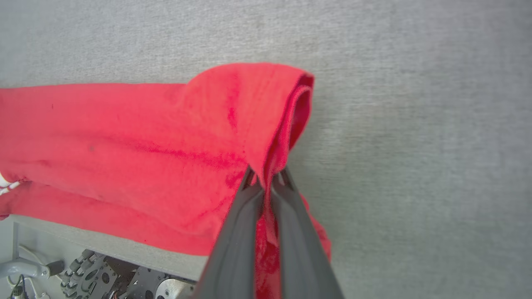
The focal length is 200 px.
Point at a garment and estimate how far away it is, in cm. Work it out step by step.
Position in the image: (131, 154)
Edge pixels: (156, 84), (156, 246)
Apparent span = 246 − 84 = 162 px
Actual span ≈ 13.6 cm
Depth = focal length × actual span / apparent span = 200 × 13.6 / 162 = 16.8 cm
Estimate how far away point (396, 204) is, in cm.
11.8
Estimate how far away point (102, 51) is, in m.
0.178
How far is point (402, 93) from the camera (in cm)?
11.5
